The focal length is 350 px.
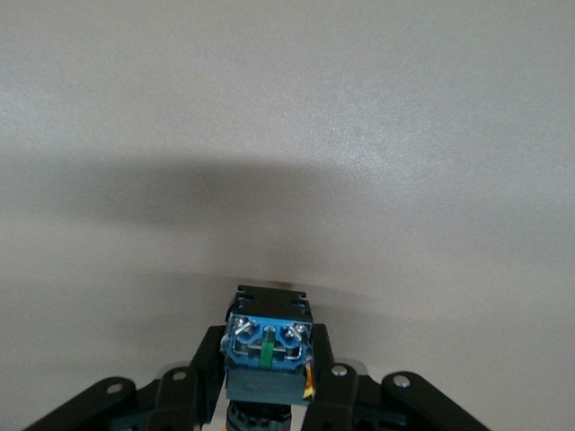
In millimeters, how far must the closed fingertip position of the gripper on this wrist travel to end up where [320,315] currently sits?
31

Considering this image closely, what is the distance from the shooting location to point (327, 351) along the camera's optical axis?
0.13m

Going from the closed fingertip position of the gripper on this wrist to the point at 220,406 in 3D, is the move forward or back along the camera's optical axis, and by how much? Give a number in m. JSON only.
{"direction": "forward", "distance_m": 0.020}

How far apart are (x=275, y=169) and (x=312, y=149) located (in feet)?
0.07

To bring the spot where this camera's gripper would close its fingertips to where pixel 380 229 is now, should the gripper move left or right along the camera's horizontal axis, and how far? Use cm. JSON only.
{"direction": "right", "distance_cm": 5.6}

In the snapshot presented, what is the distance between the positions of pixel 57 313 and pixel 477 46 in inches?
9.59

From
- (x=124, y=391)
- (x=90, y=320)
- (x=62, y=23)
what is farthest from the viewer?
(x=90, y=320)

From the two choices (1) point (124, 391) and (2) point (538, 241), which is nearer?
(1) point (124, 391)

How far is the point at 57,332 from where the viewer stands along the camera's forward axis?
0.584 ft

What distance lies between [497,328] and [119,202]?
0.662 feet

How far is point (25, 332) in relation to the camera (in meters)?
0.18

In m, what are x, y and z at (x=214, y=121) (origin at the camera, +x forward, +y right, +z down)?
(0.163, -0.035, -0.045)

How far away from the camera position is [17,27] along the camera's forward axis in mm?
157

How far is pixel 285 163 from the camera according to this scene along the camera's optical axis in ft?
0.55

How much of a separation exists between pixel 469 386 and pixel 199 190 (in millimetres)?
175

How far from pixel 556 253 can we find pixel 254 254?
0.15 meters

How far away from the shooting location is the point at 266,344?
0.452 ft

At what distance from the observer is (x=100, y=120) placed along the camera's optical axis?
6.41 inches

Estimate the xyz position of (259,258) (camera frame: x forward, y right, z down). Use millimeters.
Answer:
(173, -15, 20)

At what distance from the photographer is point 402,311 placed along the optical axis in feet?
0.58

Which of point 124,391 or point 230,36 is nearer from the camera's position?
point 124,391

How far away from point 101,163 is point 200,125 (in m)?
0.05

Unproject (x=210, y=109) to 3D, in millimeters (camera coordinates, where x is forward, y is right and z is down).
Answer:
(163, -37, -50)

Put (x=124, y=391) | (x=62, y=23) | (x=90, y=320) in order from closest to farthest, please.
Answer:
(x=124, y=391) < (x=62, y=23) < (x=90, y=320)

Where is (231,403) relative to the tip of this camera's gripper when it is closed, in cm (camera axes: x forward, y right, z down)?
(-1.6, -1.4, 2.0)

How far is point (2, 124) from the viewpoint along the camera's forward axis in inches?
6.40

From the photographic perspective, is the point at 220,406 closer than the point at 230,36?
No
